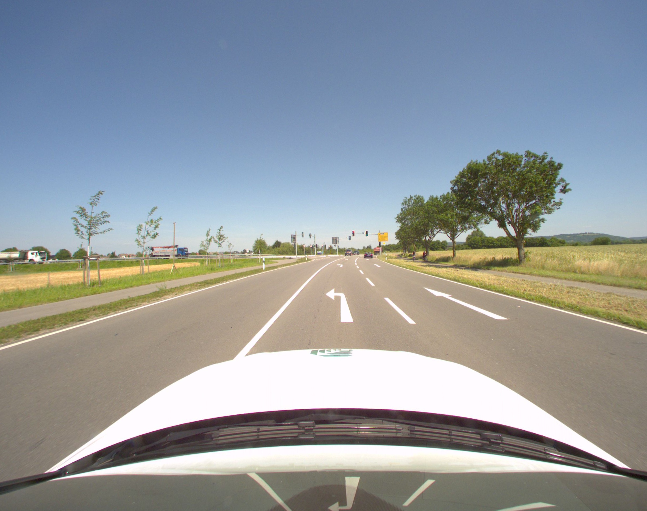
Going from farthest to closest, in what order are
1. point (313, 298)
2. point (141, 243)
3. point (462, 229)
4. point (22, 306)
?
1. point (462, 229)
2. point (141, 243)
3. point (22, 306)
4. point (313, 298)

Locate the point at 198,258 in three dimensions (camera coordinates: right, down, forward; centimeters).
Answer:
(-3154, 61, 6583)

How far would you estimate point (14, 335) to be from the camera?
5080 mm

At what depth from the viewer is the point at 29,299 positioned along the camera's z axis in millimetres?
11485

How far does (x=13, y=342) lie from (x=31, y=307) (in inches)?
280

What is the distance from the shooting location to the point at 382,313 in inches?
246

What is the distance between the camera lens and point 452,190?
23.5m

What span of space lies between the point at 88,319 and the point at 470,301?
32.7ft

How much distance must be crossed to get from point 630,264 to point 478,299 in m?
13.3

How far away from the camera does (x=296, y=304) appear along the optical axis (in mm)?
7500

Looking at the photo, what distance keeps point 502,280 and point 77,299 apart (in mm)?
18958

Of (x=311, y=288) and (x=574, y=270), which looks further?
(x=574, y=270)

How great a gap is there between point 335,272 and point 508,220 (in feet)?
51.8

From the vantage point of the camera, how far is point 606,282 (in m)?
11.6

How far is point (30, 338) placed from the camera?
481cm

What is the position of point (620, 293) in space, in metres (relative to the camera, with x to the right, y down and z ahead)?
(10.80, 1.35, 9.26)

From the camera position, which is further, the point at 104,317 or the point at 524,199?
the point at 524,199

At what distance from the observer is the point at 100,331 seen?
205 inches

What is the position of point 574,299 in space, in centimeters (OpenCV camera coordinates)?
(729, 125, 740)

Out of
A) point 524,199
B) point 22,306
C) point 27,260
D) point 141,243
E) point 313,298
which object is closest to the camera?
point 313,298

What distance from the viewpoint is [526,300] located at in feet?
25.1

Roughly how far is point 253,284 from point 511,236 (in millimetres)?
20908
